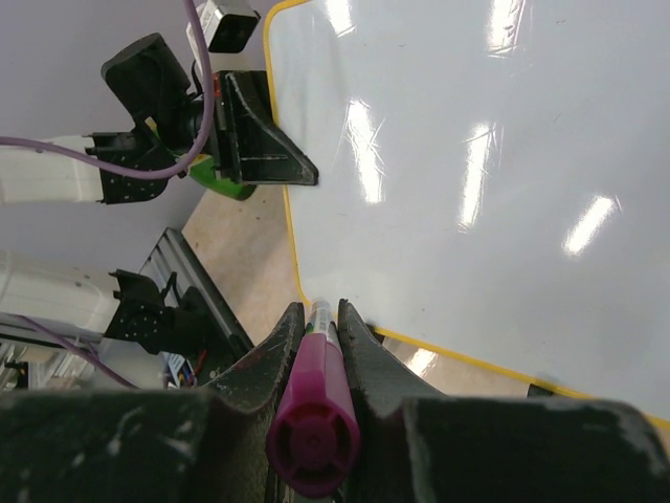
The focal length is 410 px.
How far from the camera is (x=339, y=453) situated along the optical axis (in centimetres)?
7.1

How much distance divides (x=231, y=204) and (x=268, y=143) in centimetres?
34.7

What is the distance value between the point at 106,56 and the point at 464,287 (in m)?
0.664

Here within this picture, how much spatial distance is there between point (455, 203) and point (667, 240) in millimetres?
121

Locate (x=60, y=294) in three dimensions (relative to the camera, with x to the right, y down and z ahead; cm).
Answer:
(-30.2, 4.4, 44.6)

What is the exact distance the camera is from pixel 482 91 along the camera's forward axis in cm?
25.3

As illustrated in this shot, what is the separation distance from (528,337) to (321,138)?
22.2 centimetres

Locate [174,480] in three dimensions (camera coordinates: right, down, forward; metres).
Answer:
(-0.013, 0.019, 0.034)

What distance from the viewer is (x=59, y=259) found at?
747 mm

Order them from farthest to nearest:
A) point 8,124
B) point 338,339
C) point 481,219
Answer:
1. point 8,124
2. point 481,219
3. point 338,339

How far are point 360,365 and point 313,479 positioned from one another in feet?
0.085

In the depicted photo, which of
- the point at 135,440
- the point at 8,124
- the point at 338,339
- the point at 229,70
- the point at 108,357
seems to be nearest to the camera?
the point at 135,440

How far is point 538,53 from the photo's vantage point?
0.226m

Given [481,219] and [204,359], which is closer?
[481,219]

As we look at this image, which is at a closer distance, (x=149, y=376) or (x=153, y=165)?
(x=153, y=165)

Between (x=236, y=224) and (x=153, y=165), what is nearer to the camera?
(x=153, y=165)

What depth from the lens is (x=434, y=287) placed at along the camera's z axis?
12.84 inches

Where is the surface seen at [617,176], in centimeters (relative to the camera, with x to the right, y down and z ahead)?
(15.4, -4.3, 22.1)

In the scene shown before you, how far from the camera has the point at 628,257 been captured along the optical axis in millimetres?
229

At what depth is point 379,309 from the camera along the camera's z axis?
0.373 meters

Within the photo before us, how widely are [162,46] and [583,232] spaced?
387 mm

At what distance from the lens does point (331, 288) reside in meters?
0.403

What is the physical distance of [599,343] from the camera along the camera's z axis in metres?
0.255
